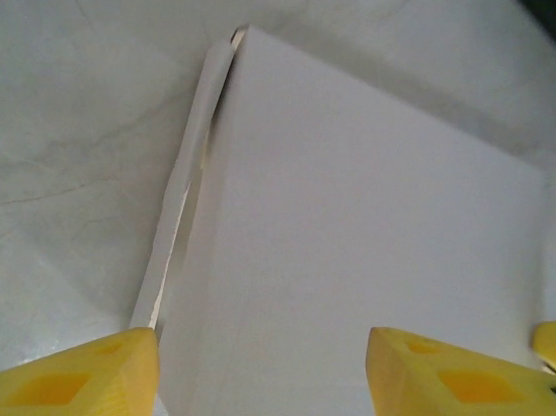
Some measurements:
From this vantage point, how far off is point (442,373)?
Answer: It's 71mm away.
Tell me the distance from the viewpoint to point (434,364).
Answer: The camera is 73mm from point (434,364).
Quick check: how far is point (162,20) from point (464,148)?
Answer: 154mm or so.
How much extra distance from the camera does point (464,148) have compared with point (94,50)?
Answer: Point (464,148) sits 64mm further back.
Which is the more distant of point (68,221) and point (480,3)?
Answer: Point (480,3), by depth.
